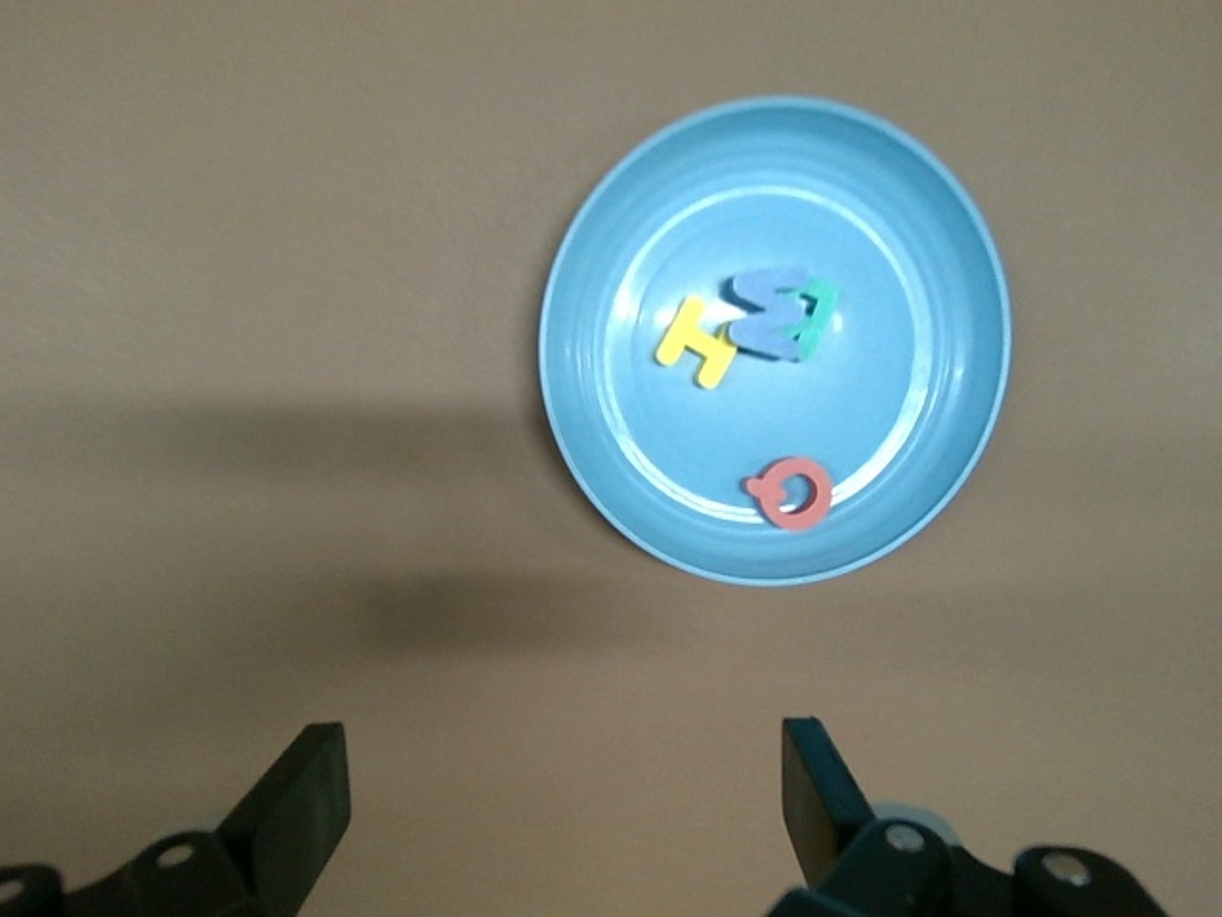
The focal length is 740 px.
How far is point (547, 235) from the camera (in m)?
0.310
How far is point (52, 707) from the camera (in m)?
0.318
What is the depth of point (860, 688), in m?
0.351
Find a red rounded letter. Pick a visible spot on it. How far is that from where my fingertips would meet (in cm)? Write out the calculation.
Where the fingertips would meet: at (566, 730), depth ≈ 16.4 cm
Red rounded letter: at (791, 493), depth ≈ 32.6 cm
Ahead = object depth − fingertip depth = 32.6 − 16.4 = 16.2 cm
Right of the fingertips ≈ 8.9 cm
Down from the fingertips ≈ -4.6 cm
Straight-line distance = √(ahead² + right² + down²) = √(16.2² + 8.9² + (-4.6)²) = 19.0 cm
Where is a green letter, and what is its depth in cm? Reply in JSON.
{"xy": [816, 318], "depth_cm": 31.5}
